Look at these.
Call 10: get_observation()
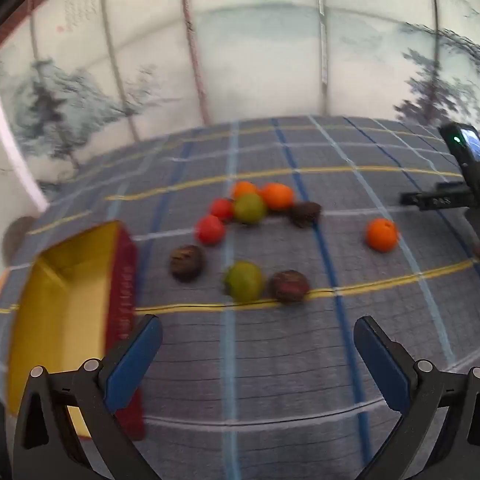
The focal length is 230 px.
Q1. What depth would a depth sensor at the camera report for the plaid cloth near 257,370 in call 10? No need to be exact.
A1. 18 centimeters.

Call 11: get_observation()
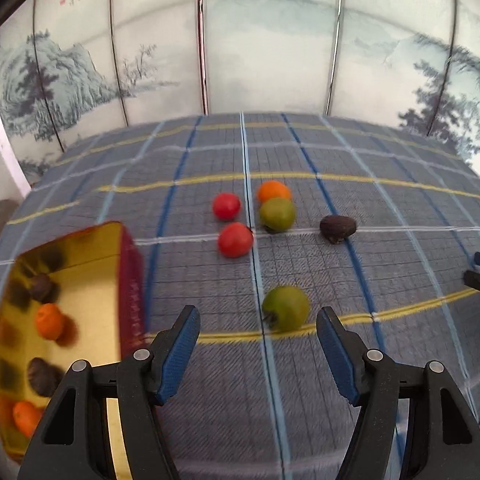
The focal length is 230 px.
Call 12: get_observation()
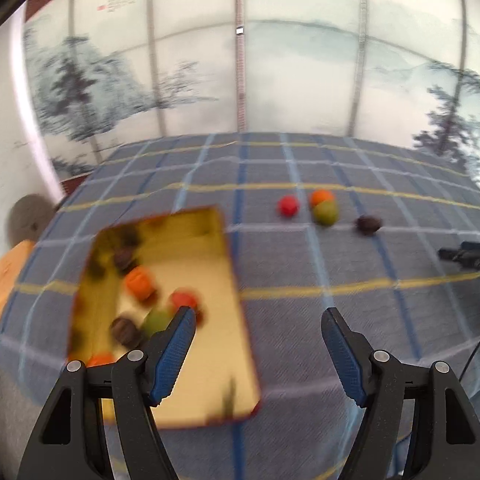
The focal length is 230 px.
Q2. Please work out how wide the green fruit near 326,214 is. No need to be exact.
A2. 4 centimeters.

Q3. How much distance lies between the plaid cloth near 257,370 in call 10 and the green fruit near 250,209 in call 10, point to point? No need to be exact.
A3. 21 centimeters.

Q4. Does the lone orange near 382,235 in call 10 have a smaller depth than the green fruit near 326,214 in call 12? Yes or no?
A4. Yes.

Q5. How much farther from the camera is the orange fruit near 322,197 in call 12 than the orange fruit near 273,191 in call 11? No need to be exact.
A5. 8 centimeters.

